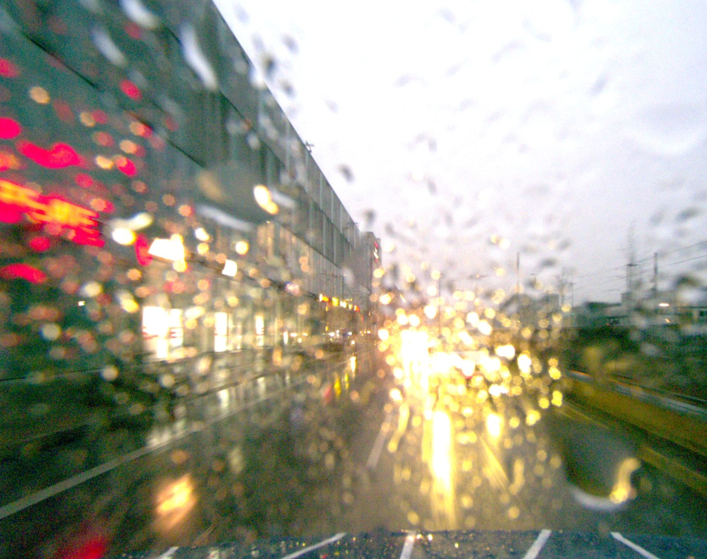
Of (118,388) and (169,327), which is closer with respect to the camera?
(118,388)

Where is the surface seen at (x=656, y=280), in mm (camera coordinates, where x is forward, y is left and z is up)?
(39337, -33268, 77)

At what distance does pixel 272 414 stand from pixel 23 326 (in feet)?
25.9

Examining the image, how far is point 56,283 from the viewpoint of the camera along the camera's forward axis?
41.9 ft

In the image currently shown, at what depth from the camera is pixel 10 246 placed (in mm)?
11789

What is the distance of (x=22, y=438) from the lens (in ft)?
22.6

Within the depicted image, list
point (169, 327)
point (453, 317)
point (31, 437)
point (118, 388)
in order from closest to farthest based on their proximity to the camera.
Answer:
point (31, 437) → point (118, 388) → point (453, 317) → point (169, 327)

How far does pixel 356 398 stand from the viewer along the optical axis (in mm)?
9520

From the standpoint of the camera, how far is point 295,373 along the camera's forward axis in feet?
62.7

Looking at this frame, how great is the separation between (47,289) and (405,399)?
10604mm

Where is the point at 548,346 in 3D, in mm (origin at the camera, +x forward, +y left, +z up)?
(9030, -4807, -1608)

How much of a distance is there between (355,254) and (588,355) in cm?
5484

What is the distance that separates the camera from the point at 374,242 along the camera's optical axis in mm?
81183

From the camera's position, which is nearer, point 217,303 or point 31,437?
point 31,437

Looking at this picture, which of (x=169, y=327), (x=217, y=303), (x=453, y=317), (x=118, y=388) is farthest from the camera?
(x=217, y=303)

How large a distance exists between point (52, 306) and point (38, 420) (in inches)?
215

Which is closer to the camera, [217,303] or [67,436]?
[67,436]

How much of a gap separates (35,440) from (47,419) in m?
1.79

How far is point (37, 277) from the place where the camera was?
12471 mm

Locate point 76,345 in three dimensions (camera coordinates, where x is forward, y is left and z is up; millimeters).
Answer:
(13163, 8121, -2084)

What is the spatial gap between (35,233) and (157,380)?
235 inches

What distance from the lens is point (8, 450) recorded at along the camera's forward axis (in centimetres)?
630

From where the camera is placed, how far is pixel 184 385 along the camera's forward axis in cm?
1036
